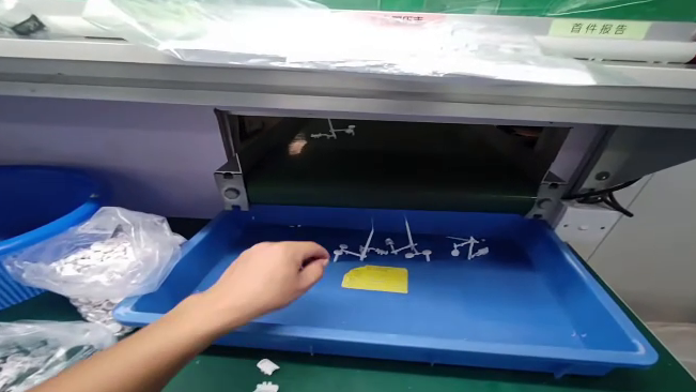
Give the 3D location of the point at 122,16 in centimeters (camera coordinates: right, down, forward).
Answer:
(-14.9, -15.4, 25.5)

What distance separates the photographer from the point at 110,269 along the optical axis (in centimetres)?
41.5

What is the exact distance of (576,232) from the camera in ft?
1.815

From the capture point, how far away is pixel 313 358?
36.0 centimetres

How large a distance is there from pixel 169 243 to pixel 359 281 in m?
0.266

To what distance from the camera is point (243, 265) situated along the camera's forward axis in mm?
307

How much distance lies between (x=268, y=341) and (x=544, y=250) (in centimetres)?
45.4

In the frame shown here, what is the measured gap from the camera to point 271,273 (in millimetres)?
296

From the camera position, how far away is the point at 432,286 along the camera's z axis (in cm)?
49.3

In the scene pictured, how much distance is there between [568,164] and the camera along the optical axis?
1.832 feet

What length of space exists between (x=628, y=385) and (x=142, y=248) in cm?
58.7

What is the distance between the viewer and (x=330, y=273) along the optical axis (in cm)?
52.0

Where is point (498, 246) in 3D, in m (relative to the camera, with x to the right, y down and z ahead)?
(0.274, 0.122, 0.597)

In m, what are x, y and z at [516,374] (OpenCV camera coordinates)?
(0.192, 0.268, 0.346)

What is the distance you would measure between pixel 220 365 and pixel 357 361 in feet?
0.505

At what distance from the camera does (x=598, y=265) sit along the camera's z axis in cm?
135.3
